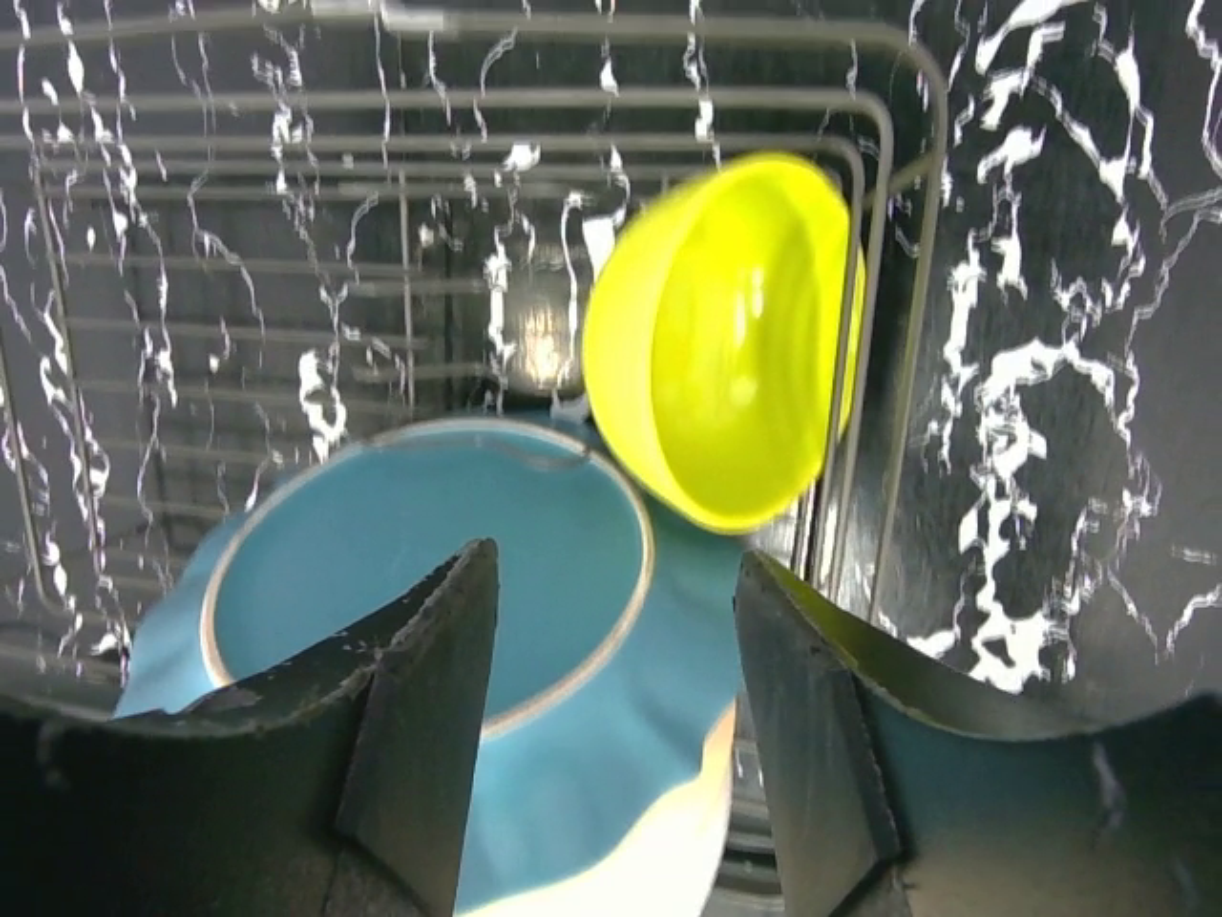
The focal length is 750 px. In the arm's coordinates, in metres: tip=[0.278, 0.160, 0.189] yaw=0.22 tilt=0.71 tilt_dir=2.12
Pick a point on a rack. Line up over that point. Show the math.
Rack: at (333, 239)
Going straight down, the gripper lands at: (676, 488)
Error right in the picture ≈ -0.182 m
Error up in the picture ≈ 0.083 m
Picture right, in the arm's axes = (cos(yaw), sin(yaw)) = (cos(0.22), sin(0.22)) = (0.976, 0.218)
Picture up, in the arm's axes = (-sin(yaw), cos(yaw)) = (-0.218, 0.976)
Move = error right × picture right + error up × picture up = -0.182 × (0.976, 0.218) + 0.083 × (-0.218, 0.976) = (-0.196, 0.041) m
Goal = tip + move = (0.278, 0.160) + (-0.196, 0.041) = (0.082, 0.201) m
Distance to move = √((-0.196)² + 0.041²) = 0.200 m
Lined up before moving (within 0.02 m)? 0.200 ≥ 0.02, so no
